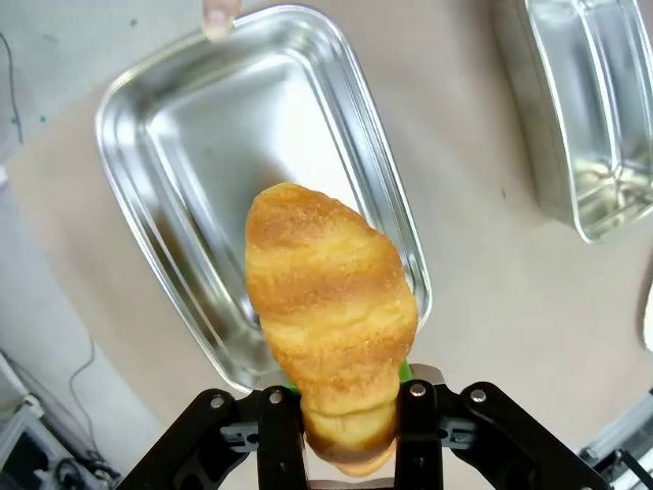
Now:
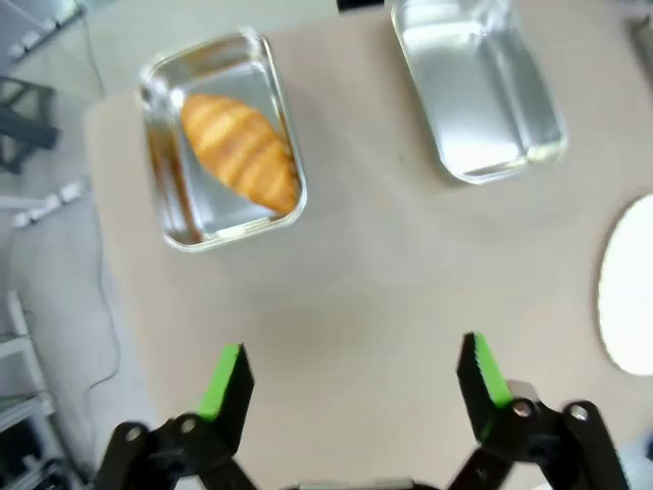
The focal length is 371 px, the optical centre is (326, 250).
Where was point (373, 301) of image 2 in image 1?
[466, 353]
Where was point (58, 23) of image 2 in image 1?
out of view
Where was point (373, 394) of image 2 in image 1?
hidden
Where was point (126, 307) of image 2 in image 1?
[162, 418]
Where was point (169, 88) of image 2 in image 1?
[146, 121]
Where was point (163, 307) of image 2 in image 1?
hidden
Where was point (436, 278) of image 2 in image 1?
[525, 315]
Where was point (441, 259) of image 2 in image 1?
[532, 296]
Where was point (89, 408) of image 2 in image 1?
[77, 398]
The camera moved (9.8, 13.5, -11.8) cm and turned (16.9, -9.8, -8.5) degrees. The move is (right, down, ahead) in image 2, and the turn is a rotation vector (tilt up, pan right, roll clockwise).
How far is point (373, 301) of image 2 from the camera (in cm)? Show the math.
Match in image 1: (466, 353)
Lens distortion: too large to triangulate
Depth by eye ≈ 34.5 cm
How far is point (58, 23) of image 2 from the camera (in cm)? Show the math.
Match in image 1: out of view, so can't triangulate
Depth by eye ≈ 123.2 cm
